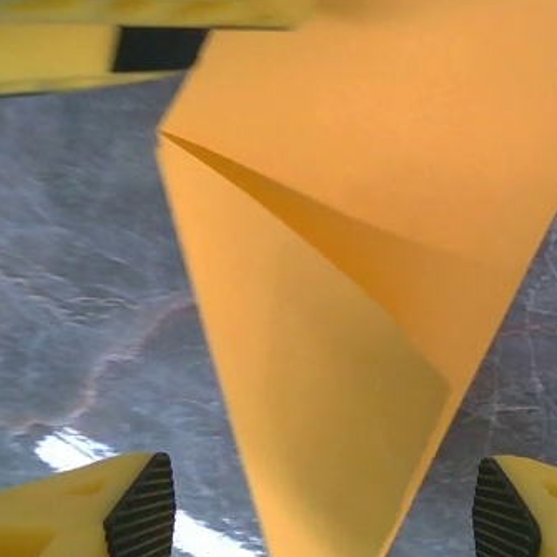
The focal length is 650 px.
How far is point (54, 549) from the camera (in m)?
0.064
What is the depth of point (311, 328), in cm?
15.6
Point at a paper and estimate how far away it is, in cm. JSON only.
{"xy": [369, 165], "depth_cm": 16.1}
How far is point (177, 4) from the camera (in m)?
0.089
